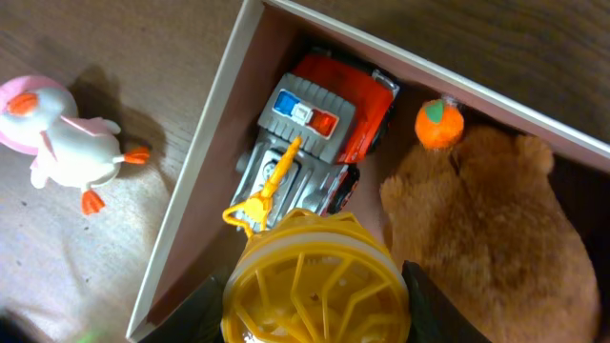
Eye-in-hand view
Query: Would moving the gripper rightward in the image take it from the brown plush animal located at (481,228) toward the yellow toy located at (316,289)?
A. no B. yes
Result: A
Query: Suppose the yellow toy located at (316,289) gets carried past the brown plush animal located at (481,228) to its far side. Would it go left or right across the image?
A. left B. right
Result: B
